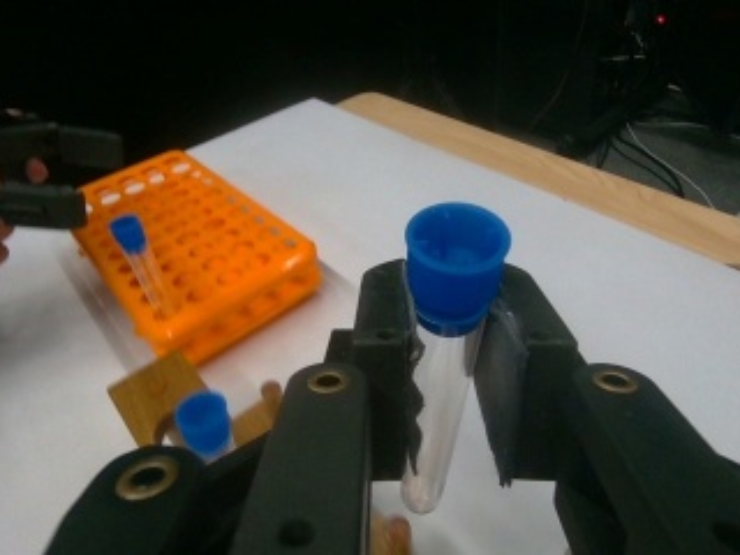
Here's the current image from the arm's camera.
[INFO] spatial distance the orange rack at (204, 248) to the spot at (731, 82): 166.2 centimetres
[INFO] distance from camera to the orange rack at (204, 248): 37.7 centimetres
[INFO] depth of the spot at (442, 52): 164.3 centimetres
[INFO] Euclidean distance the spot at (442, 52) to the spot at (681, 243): 142.4 centimetres
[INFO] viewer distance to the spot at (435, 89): 166.4 centimetres
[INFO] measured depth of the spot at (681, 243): 41.1 centimetres
